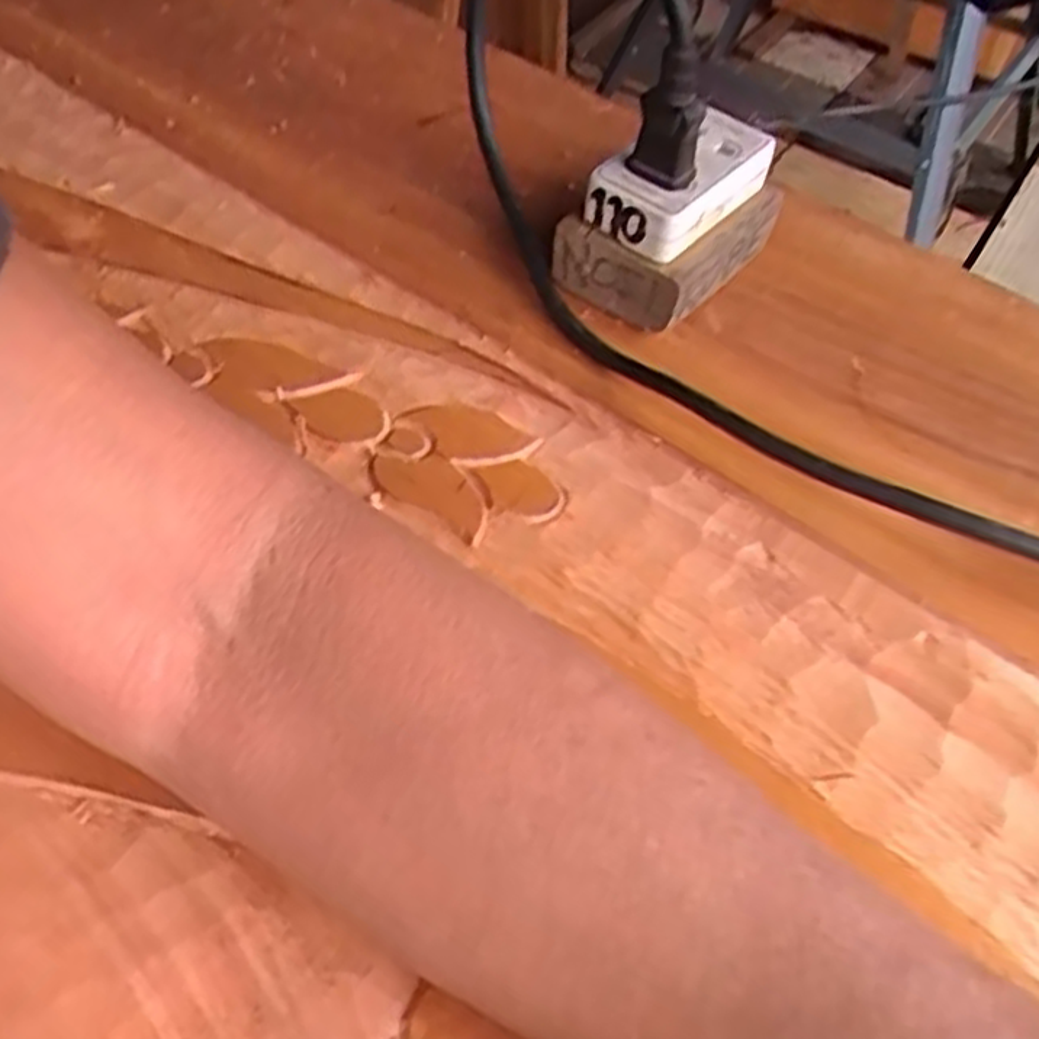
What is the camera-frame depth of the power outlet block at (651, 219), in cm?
40.3
